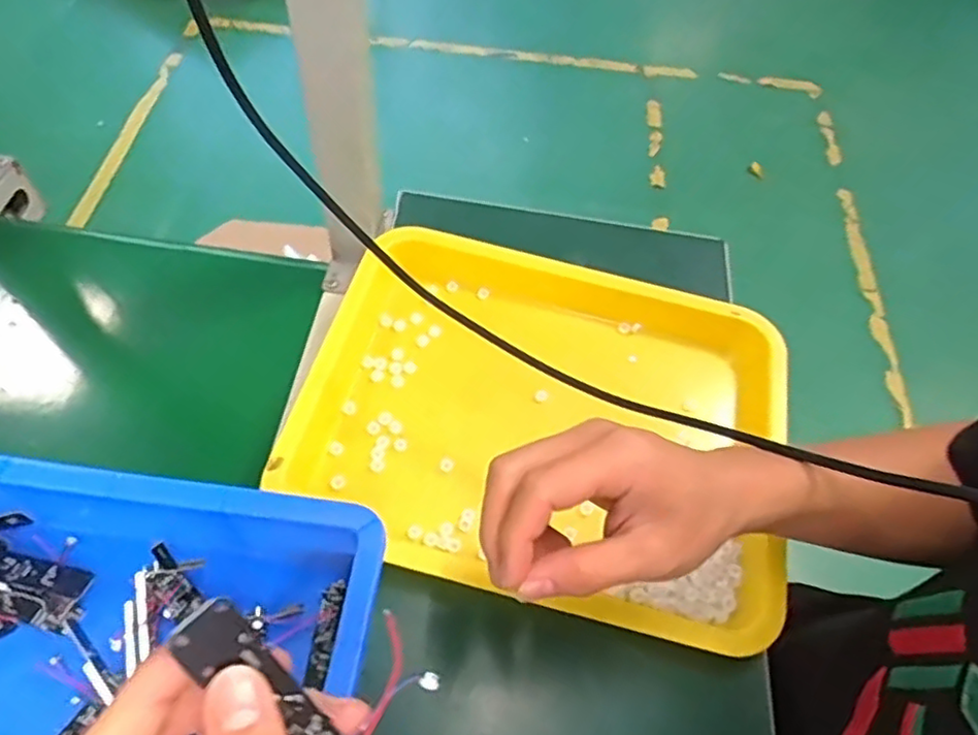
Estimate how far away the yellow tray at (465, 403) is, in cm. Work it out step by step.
Edges: (273, 443), (786, 585)
Physical size ≈ 38.3 cm
Size in the image = √((786 - 273)² + (585 - 443)²) = 532 px
Focal length ≈ 670 px
Distance from the camera = focal length × physical size / size in the image = 670 × 38.3 / 532 = 48.2 cm
